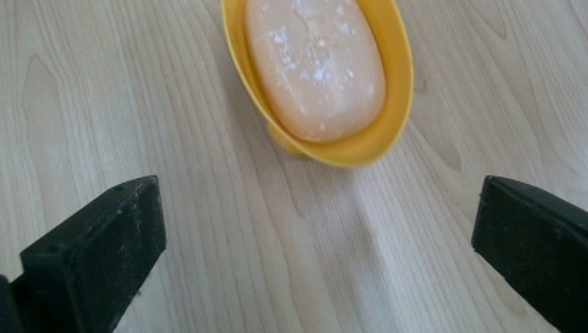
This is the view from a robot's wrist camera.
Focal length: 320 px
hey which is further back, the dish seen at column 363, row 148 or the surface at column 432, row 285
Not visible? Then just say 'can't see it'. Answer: the surface at column 432, row 285
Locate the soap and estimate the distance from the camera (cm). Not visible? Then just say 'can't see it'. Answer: column 315, row 64, 13.7 centimetres
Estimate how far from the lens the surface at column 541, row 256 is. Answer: 7.0 centimetres
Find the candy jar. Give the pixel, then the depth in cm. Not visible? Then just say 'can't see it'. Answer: can't see it
